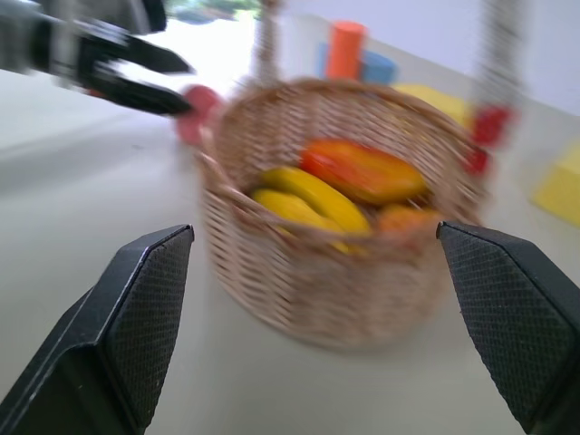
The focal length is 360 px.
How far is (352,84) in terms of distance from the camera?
311 millimetres

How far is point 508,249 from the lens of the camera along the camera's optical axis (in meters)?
0.074

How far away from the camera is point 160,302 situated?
0.077m

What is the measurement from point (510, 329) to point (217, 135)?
0.697 feet

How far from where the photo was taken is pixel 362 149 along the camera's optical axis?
0.320m

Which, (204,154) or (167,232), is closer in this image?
(167,232)

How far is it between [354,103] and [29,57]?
0.265 metres

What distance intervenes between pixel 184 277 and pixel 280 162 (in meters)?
0.252

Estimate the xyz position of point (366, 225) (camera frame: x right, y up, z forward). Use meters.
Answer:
(0.061, -0.006, 0.266)

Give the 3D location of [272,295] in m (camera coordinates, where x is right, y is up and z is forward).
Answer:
(-0.007, -0.047, 0.214)

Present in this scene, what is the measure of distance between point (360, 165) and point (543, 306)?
256mm

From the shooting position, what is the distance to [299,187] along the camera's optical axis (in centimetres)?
29.6

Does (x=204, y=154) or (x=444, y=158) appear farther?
(x=444, y=158)

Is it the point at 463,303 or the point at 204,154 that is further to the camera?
the point at 204,154

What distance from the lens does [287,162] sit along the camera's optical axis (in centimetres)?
34.0

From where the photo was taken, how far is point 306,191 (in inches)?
11.45

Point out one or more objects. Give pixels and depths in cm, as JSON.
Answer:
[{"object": "basket", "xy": [299, 273], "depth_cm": 18.9}]

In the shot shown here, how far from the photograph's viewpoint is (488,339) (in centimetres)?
7.8
